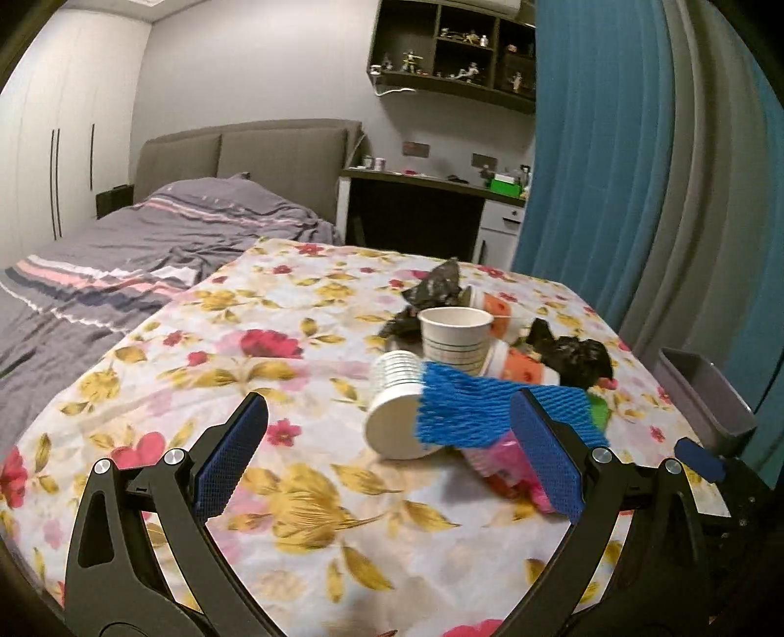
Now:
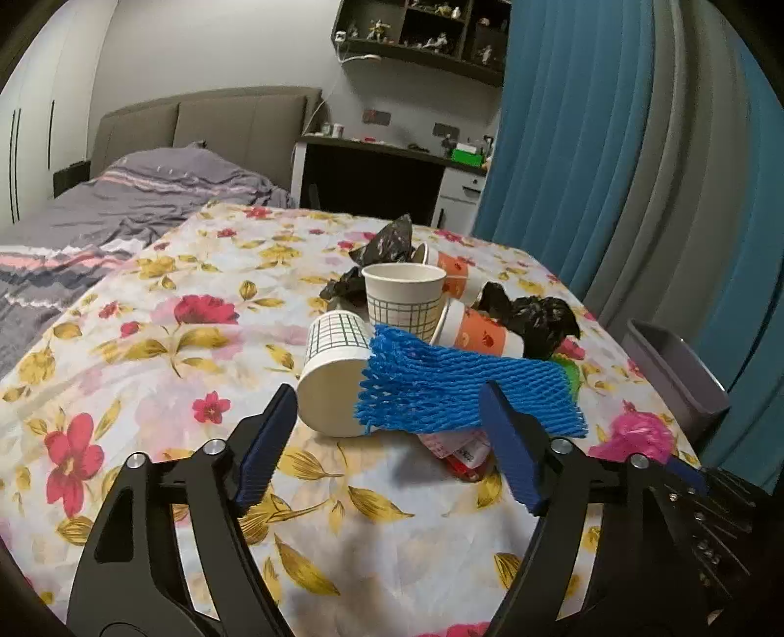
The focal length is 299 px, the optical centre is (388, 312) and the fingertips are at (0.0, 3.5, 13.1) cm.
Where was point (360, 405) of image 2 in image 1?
[419, 427]
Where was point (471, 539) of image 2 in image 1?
[506, 547]
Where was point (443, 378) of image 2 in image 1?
[485, 403]
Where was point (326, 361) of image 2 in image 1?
[393, 396]
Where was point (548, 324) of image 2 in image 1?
[584, 362]
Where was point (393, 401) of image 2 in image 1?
[444, 422]
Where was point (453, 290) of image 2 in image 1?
[497, 329]
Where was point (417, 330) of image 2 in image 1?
[467, 368]
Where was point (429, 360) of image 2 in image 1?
[473, 389]
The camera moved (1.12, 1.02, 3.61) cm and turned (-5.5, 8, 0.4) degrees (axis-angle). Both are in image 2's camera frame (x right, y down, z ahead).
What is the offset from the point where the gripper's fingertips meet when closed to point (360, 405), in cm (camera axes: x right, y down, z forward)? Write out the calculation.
In image 1: (419, 427)
Lens distortion: too large to triangulate
Depth: about 14.7 cm
Right of the camera: about -1.4 cm
Down from the camera: about 4.8 cm
From the fingertips = (right, down, depth) - fingertips = (-1.4, 4.8, 14.7) - (0.0, 3.5, 13.1) = (-1.4, 1.3, 1.6) cm
Between the fingers? maybe
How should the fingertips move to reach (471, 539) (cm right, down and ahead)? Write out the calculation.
In image 1: (506, 547)
Lens distortion: too large to triangulate
Depth: about 14.0 cm
Right of the camera: about 5.1 cm
Down from the camera: about 14.1 cm
From the fingertips = (right, down, depth) - fingertips = (5.1, 14.1, 14.0) - (0.0, 3.5, 13.1) = (5.1, 10.6, 0.9) cm
Between the fingers? no
